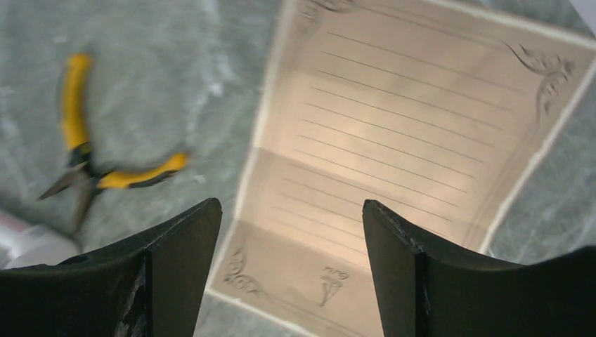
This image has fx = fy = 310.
Q: Say whether point (x=327, y=120) is located less than 0.3 m from the camera that shot this. Reply YES or NO.
A: YES
Q: Which would the camera see as farther away: point (x=410, y=243) or point (x=258, y=234)?
A: point (x=258, y=234)
Q: I'd like the distance from the camera to point (x=337, y=29). A rough figure will do.
A: 0.20 m
Q: In this image, is point (x=197, y=94) over 0.1 m away from the camera? Reply YES or NO.
A: YES
Q: Please tell me the depth of point (x=336, y=38) as seen from the camera. A rough figure will do.
A: 0.20 m
Q: how far apart point (x=337, y=29) and point (x=327, y=120)
A rough figure will do.
A: 0.06 m
Q: For this image, determine the depth of point (x=391, y=33). A rough figure will do.
A: 0.19 m
